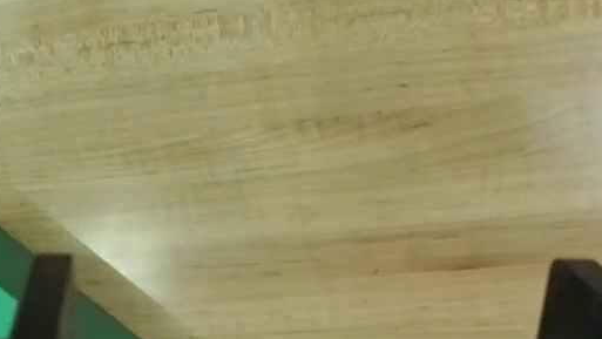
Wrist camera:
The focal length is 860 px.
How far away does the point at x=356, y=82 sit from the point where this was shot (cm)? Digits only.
36.0

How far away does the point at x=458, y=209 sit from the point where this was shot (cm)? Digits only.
37.9

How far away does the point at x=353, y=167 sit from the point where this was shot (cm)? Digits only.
37.4

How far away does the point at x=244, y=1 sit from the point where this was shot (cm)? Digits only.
34.9

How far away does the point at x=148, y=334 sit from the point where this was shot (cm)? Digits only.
41.4

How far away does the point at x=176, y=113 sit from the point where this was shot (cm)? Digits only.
36.8

